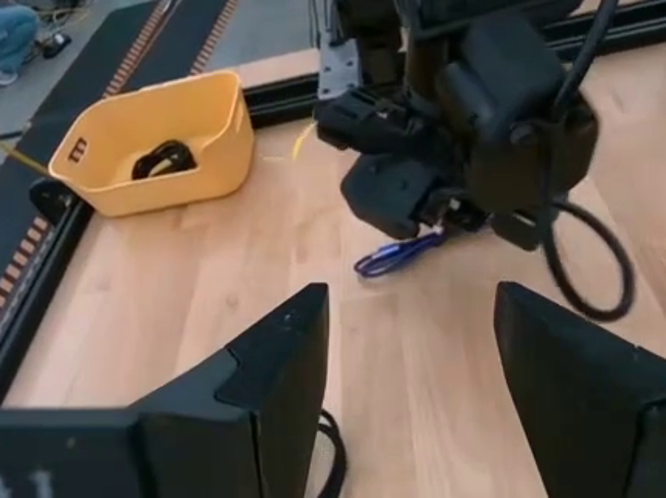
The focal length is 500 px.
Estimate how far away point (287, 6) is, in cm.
301.5
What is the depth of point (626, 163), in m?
0.456
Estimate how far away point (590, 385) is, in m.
0.068
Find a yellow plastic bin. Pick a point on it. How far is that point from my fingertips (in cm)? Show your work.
Where the fingertips would meet: at (412, 311), depth ≈ 11.0 cm
Yellow plastic bin: at (191, 110), depth ≈ 60.2 cm
Forward = object depth − fingertip depth = 60.2 − 11.0 = 49.2 cm
Right of the fingertips ≈ -21.9 cm
Down from the fingertips ≈ -15.4 cm
Total distance = √(forward² + right² + down²) = √(49.2² + (-21.9)² + (-15.4)²) = 56.0 cm
